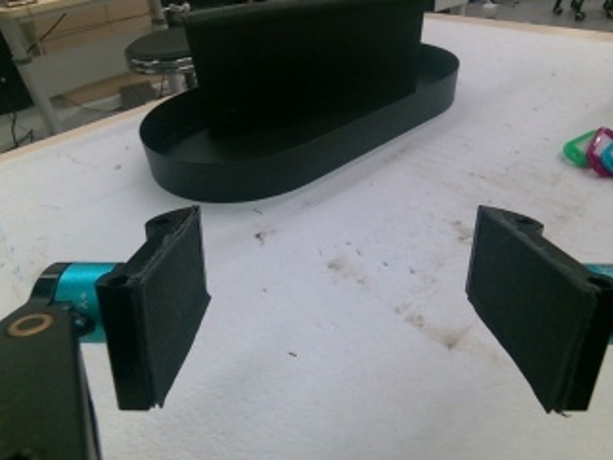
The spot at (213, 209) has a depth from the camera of 27.0 cm.
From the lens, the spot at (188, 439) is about 15.4 cm away.
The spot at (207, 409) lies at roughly 16.3 cm from the camera.
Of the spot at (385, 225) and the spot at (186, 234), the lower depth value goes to the spot at (186, 234).
